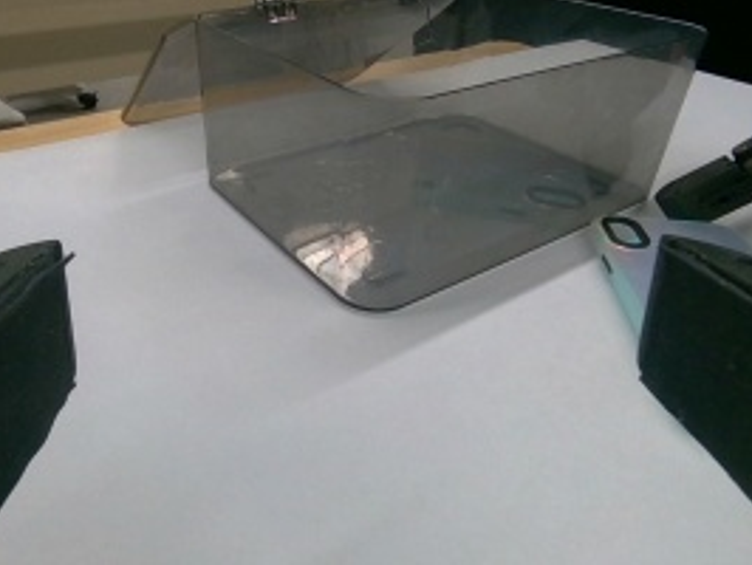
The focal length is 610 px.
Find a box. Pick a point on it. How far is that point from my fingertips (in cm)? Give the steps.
Where the fingertips would meet: at (348, 261), depth: about 11.2 cm
Box: at (439, 120), depth: about 22.5 cm
Forward = object depth - fingertip depth = 22.5 - 11.2 = 11.3 cm
Right of the fingertips: about 4.4 cm
Down from the fingertips: about -4.5 cm
Straight-line distance = sqrt(forward^2 + right^2 + down^2) = sqrt(11.3^2 + 4.4^2 + (-4.5)^2) = 12.9 cm
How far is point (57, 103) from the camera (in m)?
2.108
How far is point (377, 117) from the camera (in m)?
0.220
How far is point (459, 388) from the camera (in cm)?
22.9
